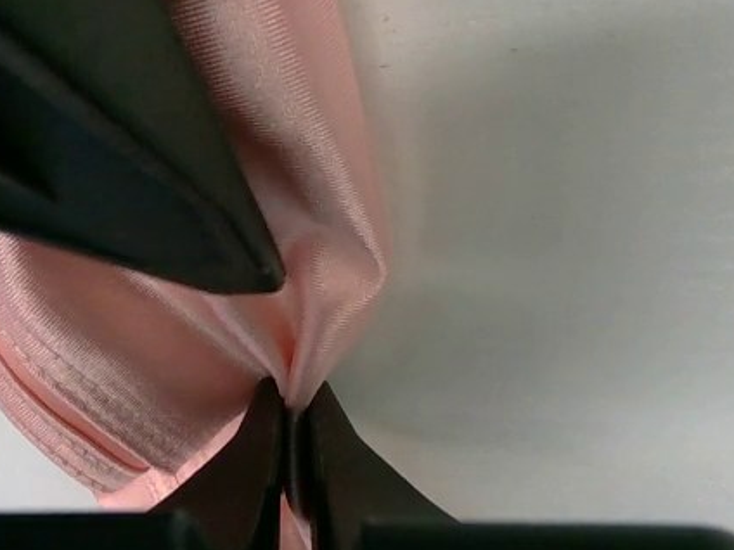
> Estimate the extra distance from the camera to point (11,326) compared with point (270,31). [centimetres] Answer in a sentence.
Compared with point (270,31), point (11,326) is farther from the lens by 3.2 cm.
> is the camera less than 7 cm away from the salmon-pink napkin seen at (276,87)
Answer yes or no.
no
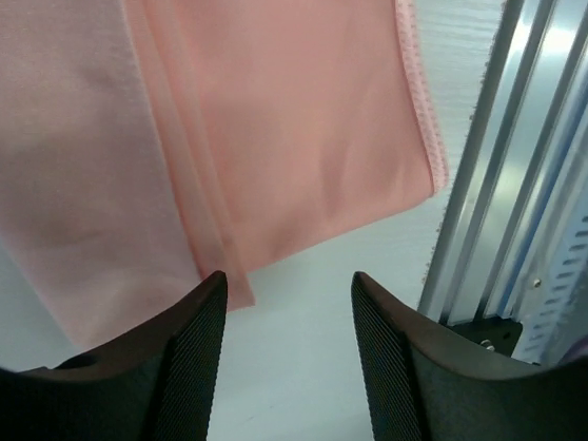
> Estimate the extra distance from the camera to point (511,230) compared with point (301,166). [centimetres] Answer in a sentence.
Compared with point (301,166), point (511,230) is farther from the lens by 6.7 cm.
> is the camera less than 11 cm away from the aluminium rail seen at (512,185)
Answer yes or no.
no
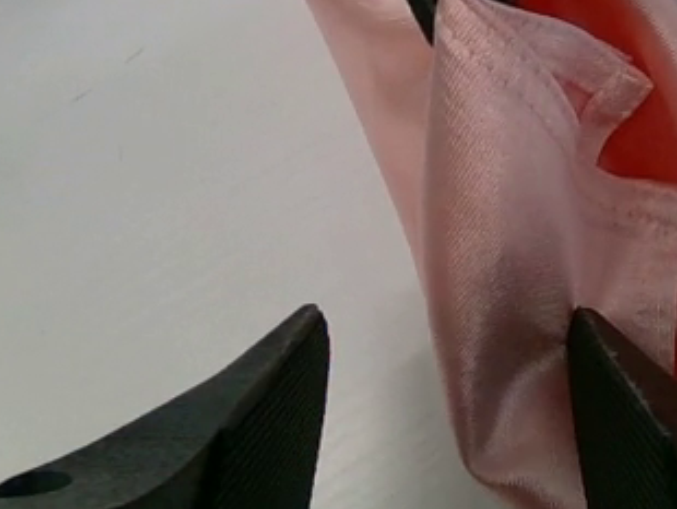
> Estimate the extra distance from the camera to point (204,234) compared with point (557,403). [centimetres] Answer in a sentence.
Compared with point (557,403), point (204,234) is farther from the lens by 7.9 cm.
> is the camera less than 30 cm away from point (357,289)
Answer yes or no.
yes
